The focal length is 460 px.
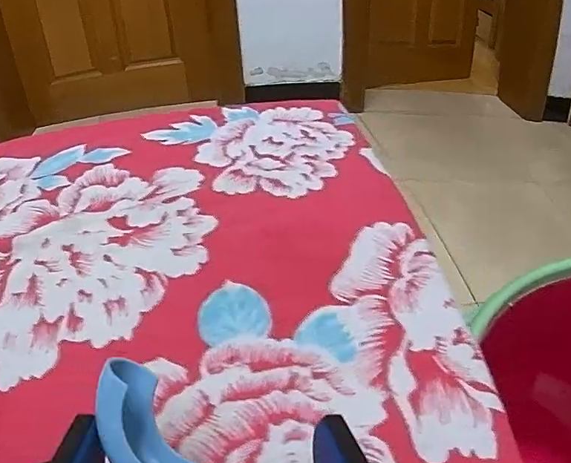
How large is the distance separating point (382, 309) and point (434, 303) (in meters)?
0.026

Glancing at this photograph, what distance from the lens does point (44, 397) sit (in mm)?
156

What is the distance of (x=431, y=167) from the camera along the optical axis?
4.598 feet

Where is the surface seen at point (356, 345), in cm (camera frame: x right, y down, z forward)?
(3.0, 4.6, 18.2)

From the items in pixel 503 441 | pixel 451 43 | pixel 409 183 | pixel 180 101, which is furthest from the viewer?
pixel 451 43

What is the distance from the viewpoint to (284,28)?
4.771 ft

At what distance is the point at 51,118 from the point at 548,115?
2.163 meters

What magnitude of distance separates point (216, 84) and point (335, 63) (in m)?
0.431

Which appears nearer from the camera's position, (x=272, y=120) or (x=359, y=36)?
(x=272, y=120)

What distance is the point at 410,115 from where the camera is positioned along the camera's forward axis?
1.709 m

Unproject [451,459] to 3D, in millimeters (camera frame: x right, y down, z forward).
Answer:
(63, 78, 142)

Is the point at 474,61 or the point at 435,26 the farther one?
the point at 474,61

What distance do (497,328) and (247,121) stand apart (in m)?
0.234

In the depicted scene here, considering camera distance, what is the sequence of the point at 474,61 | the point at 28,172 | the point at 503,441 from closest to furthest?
the point at 503,441
the point at 28,172
the point at 474,61

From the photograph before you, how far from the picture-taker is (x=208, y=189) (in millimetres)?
274

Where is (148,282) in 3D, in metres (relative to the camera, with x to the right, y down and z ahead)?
(-0.065, 0.024, 0.210)

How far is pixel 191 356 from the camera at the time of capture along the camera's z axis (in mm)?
176

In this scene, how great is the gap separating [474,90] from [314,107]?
1971mm

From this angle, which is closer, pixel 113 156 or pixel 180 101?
pixel 113 156

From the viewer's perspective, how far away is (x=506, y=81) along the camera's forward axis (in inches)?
75.27

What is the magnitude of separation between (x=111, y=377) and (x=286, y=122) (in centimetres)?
28.1

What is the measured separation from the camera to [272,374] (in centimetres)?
17.0

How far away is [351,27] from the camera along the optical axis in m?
1.487
